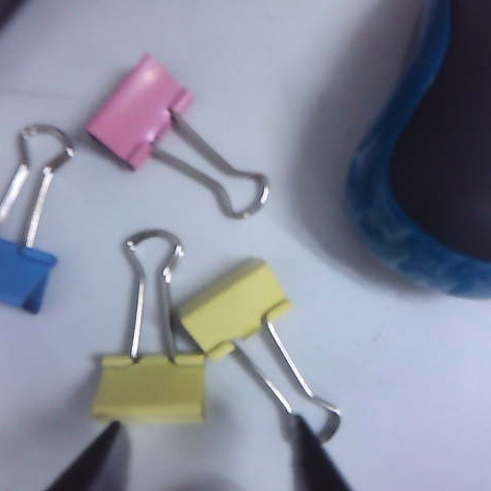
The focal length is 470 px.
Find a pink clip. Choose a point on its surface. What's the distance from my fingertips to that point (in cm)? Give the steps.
Where the fingertips would meet: at (209, 431), depth ≈ 9.5 cm
Pink clip: at (132, 121), depth ≈ 12.3 cm
Ahead = object depth - fingertip depth = 12.3 - 9.5 = 2.8 cm
Right of the fingertips ≈ -2.3 cm
Down from the fingertips ≈ -7.0 cm
Distance = √(ahead² + right² + down²) = √(2.8² + (-2.3)² + (-7.0)²) = 7.9 cm
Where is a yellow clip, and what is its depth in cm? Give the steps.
Position in the image: (227, 313)
Opposite edges: (192, 338), (276, 280)
Span in pixels = √((276 - 192)² + (338 - 280)²) = 102 px
Actual span ≈ 2.6 cm
Depth = focal length · actual span / span in pixels = 470 · 2.6 / 102 = 12.0 cm
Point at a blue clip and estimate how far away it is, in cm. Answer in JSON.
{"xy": [0, 269], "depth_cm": 11.8}
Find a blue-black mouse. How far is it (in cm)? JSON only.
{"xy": [462, 197], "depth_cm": 10.0}
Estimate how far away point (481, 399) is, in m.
0.13
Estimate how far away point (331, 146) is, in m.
0.13
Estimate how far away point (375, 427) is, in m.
0.12
